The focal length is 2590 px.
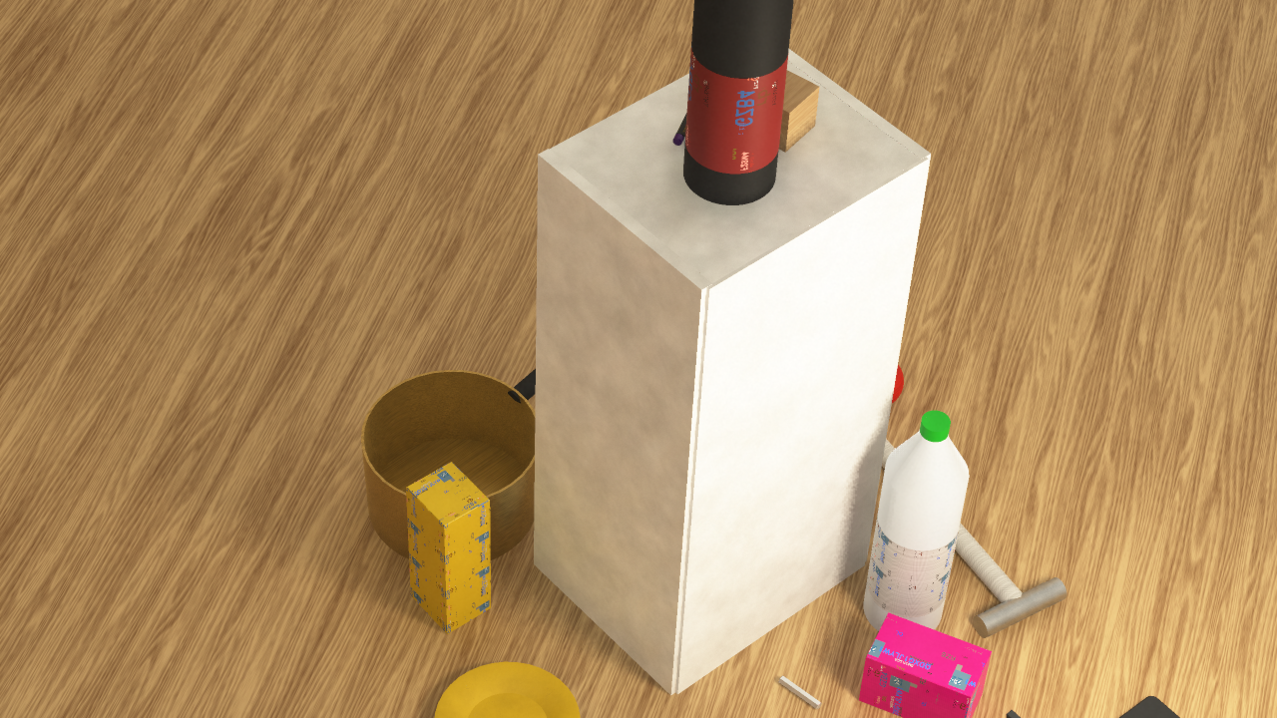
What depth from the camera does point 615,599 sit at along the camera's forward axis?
9.152ft

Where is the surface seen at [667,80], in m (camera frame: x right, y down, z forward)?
(0.040, -0.376, 3.493)

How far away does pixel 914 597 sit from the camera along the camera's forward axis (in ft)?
9.192

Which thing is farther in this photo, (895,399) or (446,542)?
(895,399)

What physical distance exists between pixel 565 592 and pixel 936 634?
16.42 inches

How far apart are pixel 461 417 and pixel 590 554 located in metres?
0.304

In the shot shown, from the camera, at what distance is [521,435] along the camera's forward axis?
2.971 metres

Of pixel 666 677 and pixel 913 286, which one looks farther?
pixel 913 286

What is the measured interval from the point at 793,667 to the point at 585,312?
1.727 ft

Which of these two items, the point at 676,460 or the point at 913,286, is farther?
the point at 913,286

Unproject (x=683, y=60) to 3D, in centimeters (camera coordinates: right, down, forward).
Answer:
(6.2, -40.6, 352.3)

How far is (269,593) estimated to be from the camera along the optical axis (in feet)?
9.411

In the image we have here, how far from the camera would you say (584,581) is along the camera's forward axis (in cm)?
282.9

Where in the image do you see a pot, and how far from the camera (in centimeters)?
(456, 433), 302.4 centimeters

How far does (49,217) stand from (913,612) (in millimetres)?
1220

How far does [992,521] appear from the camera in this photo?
117.26 inches

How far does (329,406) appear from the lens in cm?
306.4

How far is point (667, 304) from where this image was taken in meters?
2.404
